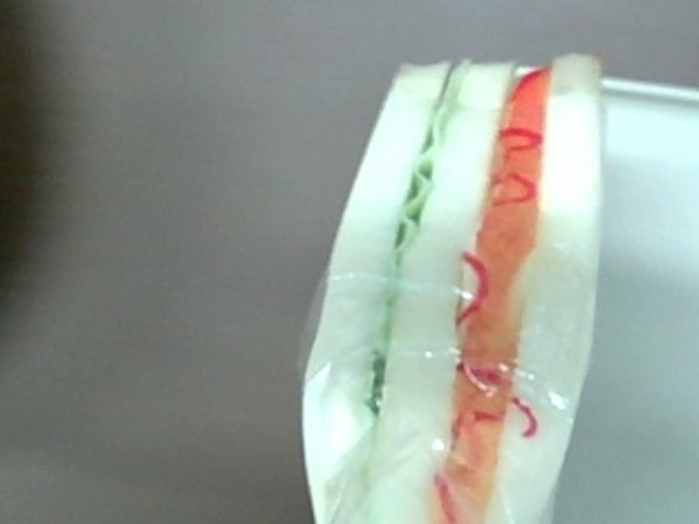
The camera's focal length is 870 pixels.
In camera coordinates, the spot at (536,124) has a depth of 17 centimeters.
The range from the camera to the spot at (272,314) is 35 centimeters.
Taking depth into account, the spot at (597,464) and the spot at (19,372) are 24 centimeters apart.
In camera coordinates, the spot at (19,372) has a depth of 38 centimeters.
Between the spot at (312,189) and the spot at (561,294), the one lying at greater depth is the spot at (312,189).
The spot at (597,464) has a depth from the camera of 33 centimeters.
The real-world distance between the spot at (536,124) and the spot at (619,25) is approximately 15 centimeters.
